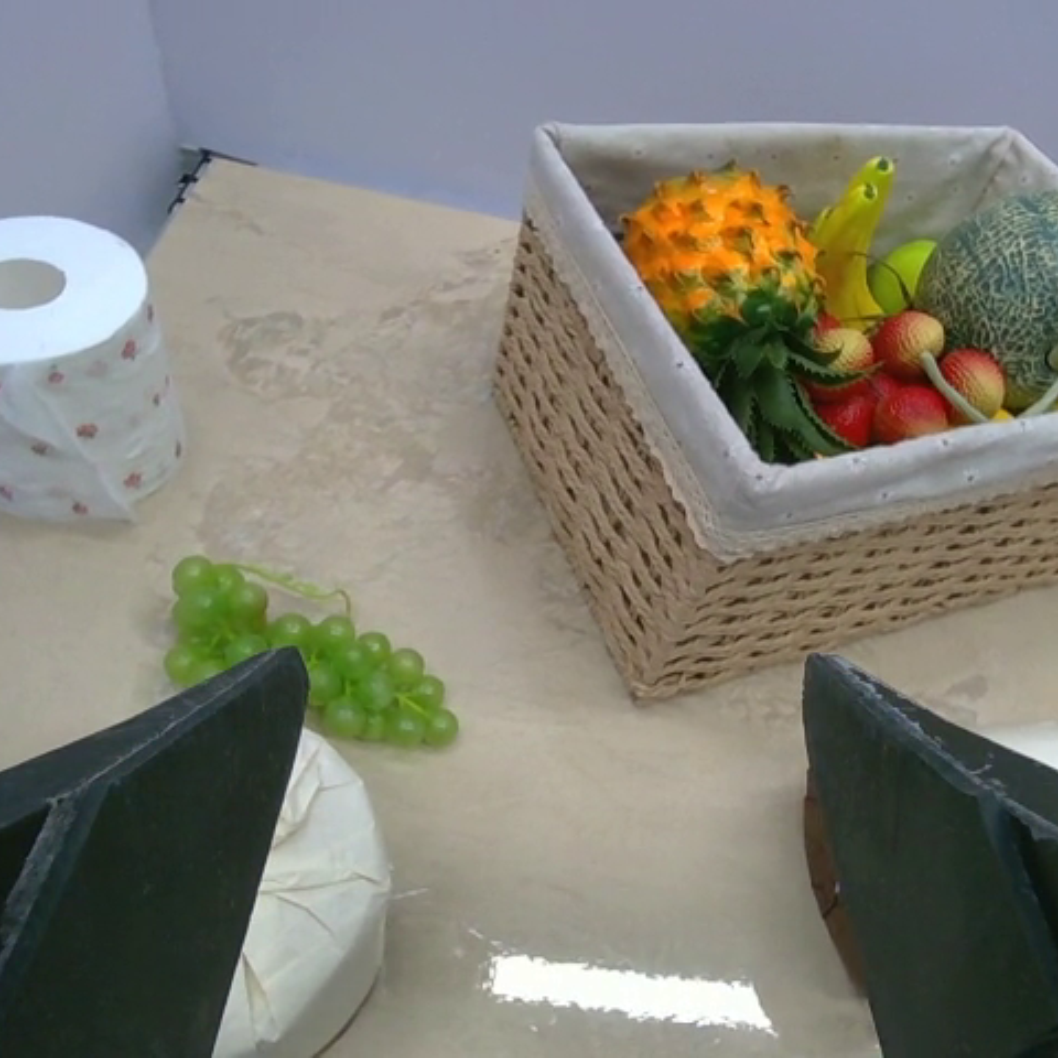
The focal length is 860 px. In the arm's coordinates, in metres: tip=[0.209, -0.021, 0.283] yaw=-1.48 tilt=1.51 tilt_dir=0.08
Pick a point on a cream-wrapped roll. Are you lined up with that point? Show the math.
Cream-wrapped roll: pixel (311, 953)
Going straight down, the gripper lands at: (451, 993)
Error right in the picture ≈ -0.049 m
Error up in the picture ≈ -0.011 m, ignoring height (the point only appears above the landing spot because of the viewpoint)
Picture right, in the arm's axes = (cos(yaw), sin(yaw)) = (cos(-1.48), sin(-1.48)) = (0.091, -0.996)
Picture up, in the arm's axes = (-sin(yaw), cos(yaw)) = (0.996, 0.091)
Move = error right * picture right + error up * picture up = -0.049 * (0.091, -0.996) + (-0.011) * (0.996, 0.091) = (-0.015, 0.048) m
Goal = tip + move = (0.209, -0.021) + (-0.015, 0.048) = (0.194, 0.027) m
Length of the move = sqrt((-0.015)^2 + 0.048^2) = 0.050 m
Lined up (within 0.02 m)? 0.050 >= 0.02, so no
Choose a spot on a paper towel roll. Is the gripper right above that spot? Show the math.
Paper towel roll: pixel (18, 318)
Going straight down, the gripper lands at: (451, 993)
Error right in the picture ≈ -0.227 m
Error up in the picture ≈ 0.243 m
Picture right, in the arm's axes = (cos(yaw), sin(yaw)) = (cos(-1.48), sin(-1.48)) = (0.091, -0.996)
Picture up, in the arm's axes = (-sin(yaw), cos(yaw)) = (0.996, 0.091)
Move = error right * picture right + error up * picture up = -0.227 * (0.091, -0.996) + 0.243 * (0.996, 0.091) = (0.221, 0.248) m
Goal = tip + move = (0.209, -0.021) + (0.221, 0.248) = (0.430, 0.227) m
Length of the move = sqrt(0.221^2 + 0.248^2) = 0.332 m
Lined up (within 0.02 m)? 0.332 >= 0.02, so no
